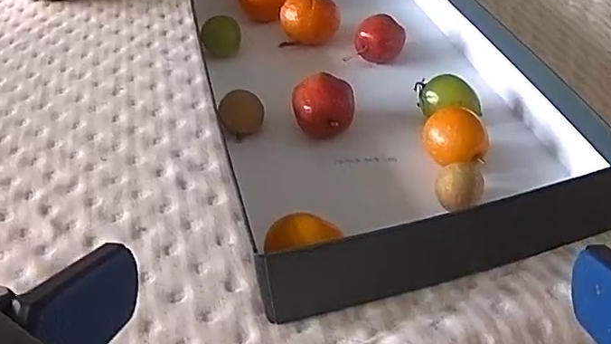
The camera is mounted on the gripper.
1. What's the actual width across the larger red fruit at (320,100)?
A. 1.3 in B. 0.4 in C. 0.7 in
A. 1.3 in
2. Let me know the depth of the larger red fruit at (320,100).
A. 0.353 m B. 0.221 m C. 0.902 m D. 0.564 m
A. 0.353 m
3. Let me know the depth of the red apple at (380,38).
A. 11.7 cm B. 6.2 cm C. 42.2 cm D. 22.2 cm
C. 42.2 cm
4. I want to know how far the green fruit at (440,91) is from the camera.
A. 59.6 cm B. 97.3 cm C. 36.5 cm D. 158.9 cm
C. 36.5 cm
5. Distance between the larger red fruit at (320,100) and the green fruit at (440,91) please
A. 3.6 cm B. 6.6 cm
B. 6.6 cm
